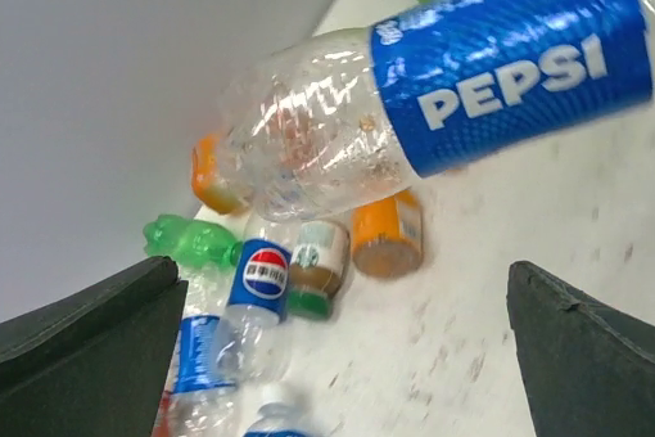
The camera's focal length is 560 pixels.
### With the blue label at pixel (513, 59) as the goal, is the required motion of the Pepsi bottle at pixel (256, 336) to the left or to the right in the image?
right

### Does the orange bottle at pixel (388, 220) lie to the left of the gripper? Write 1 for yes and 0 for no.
0

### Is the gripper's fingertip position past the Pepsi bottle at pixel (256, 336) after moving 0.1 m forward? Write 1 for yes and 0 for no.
0

